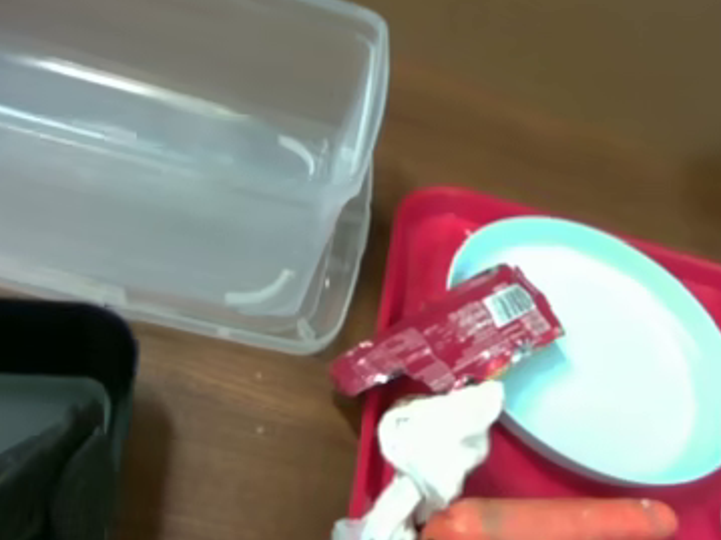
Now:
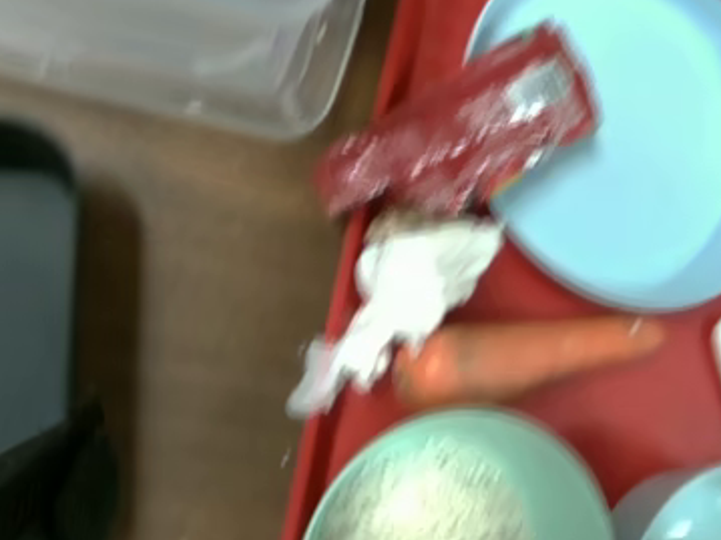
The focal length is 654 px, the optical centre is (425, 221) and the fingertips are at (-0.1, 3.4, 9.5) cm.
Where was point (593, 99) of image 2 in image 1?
[553, 315]
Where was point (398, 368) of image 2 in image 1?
out of view
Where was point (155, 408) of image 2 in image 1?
out of view
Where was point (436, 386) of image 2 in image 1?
out of view
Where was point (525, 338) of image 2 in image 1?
[544, 506]
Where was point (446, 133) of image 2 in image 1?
[442, 330]
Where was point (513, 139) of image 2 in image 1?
[497, 337]
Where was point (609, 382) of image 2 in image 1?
out of view
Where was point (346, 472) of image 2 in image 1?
out of view
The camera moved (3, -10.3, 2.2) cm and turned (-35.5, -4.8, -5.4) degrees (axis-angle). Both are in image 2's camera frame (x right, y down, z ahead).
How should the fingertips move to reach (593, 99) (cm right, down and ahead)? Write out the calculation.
Match in image 1: (553, 315)
Lens distortion: small
Corrected for the turn = (553, 315) rotated by (35.5, 4.8, 5.4) degrees = (641, -102)
Disparity in y = -102 - 99 = -201 px
Pixels from centre = -102 - 221 = -323 px
Depth = (focal length * move down - pixels from centre * move ahead) / disparity = (654 * (-10.3) - (-323) * 2.2) / (-201) = (-6736.2 - (-710.6)) / (-201) = -6025.6 / (-201) = 30.0 cm
Right of the camera = (x - centre x) * depth / focal length = (593 - 425) * 30.0 / 654 = 7.7 cm
Down from the camera = (y - centre y) * depth / focal length = (99 - 221) * 30.0 / 654 = -5.6 cm
Offset = (right, down, depth) - fingertips = (7.7, -5.6, 30.0) - (-0.1, 3.4, 9.5) = (7.8, -9.0, 20.5) cm
Is that point where the fingertips would close? no
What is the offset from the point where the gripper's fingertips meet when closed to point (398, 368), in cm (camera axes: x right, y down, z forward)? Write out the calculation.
Match in image 1: out of view, so can't triangulate
Estimated depth ≈ 26.0 cm
Right of the camera = (x - centre x) * depth / focal length = (398 - 425) * 26.0 / 654 = -1.1 cm
Down from the camera = (y - centre y) * depth / focal length = (368 - 221) * 26.0 / 654 = 5.8 cm
Offset = (right, down, depth) - fingertips = (-1.1, 5.8, 26.0) - (-0.1, 3.4, 9.5) = (-1.0, 2.4, 16.5) cm
Is that point where the fingertips would close? no
